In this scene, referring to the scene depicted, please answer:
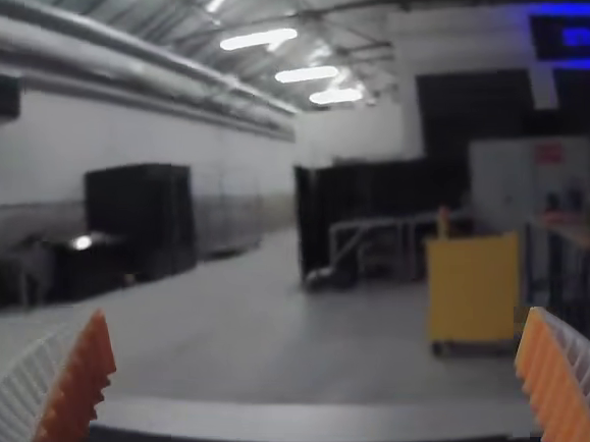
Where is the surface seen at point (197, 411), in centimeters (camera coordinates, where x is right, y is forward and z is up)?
(-22.8, 121.6, -43.9)

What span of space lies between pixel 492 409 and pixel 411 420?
176 millimetres

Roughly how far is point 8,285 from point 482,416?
5.64 metres

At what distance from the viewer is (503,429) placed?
0.93 m

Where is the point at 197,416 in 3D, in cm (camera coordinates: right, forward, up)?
(-22.2, 118.2, -43.7)

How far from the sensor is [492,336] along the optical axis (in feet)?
11.20

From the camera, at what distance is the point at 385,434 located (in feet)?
3.29

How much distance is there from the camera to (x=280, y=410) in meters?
1.19

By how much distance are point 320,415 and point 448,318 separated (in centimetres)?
263.9

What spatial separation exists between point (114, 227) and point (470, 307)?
4.26 m

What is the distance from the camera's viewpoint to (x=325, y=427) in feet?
3.52

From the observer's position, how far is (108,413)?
47.10 inches

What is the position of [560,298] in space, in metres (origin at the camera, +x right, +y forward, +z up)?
(2.015, 3.809, -0.582)

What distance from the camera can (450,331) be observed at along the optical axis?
3.57m

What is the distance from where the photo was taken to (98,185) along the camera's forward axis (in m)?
6.17

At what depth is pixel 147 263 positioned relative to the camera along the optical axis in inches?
249.31

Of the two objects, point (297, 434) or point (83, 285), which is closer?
point (297, 434)

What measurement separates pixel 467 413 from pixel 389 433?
0.17 metres

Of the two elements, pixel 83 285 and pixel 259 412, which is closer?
pixel 259 412

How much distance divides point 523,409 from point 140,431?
2.644 ft
